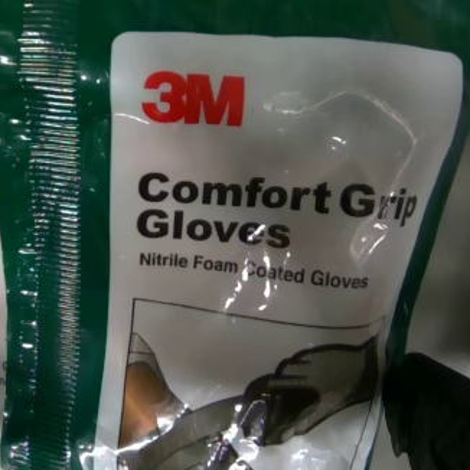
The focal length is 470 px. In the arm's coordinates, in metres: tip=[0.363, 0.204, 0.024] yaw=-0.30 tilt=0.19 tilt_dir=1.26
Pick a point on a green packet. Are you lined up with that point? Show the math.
Green packet: pixel (167, 123)
Where the gripper would land: (169, 377)
Gap right in the picture ≈ -0.001 m
Gap up in the picture ≈ 0.051 m
Picture right, in the arm's axes = (cos(yaw), sin(yaw)) = (cos(-0.30), sin(-0.30)) = (0.955, -0.296)
Picture up, in the arm's axes = (-sin(yaw), cos(yaw)) = (0.296, 0.955)
Move = gap right × picture right + gap up × picture up = -0.001 × (0.955, -0.296) + 0.051 × (0.296, 0.955) = (0.014, 0.049) m
New position = tip + move = (0.363, 0.204) + (0.014, 0.049) = (0.377, 0.253) m
Distance to move = √(0.014² + 0.049²) = 0.051 m
Lined up (within 0.02 m)? 0.051 ≥ 0.02, so no
